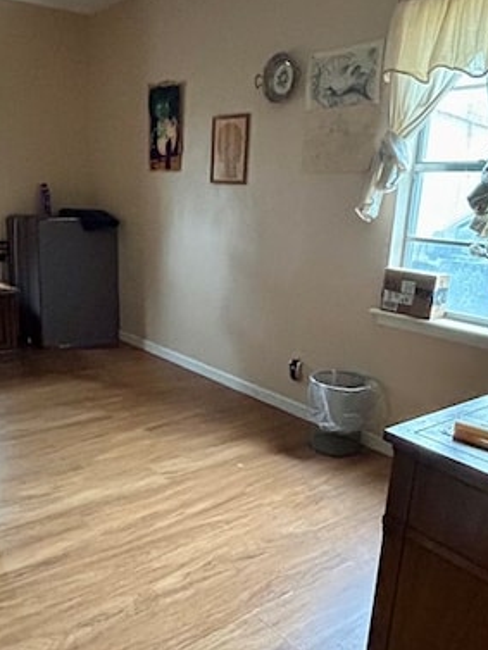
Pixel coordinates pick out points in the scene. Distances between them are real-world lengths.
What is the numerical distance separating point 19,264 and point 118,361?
1126 mm

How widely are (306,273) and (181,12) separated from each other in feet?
6.44

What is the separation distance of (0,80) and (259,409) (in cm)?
316

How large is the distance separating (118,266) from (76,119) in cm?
129

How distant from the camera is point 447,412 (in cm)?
126

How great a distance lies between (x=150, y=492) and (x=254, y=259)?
165 cm

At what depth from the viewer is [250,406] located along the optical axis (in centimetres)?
359

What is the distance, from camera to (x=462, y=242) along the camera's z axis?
8.90 ft

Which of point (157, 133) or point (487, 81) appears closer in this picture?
point (487, 81)

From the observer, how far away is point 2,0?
14.2ft

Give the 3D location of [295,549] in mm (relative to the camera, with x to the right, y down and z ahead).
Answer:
(178, 812, 2151)

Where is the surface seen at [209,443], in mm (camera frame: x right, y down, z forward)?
(-187, 606, 3002)

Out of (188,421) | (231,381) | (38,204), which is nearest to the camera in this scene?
(188,421)

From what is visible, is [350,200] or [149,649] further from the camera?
[350,200]

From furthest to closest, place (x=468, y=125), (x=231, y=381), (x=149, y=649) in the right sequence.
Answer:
1. (x=231, y=381)
2. (x=468, y=125)
3. (x=149, y=649)

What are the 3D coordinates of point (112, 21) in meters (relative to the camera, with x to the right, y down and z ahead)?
(-1.01, -2.29, 4.49)

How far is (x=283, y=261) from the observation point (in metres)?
3.45

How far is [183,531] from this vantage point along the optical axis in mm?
2206

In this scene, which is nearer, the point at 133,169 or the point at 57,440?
the point at 57,440

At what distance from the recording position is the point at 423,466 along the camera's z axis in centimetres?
109

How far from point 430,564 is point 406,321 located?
186 centimetres

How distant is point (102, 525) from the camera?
7.26ft

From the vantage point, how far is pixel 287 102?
3301 millimetres
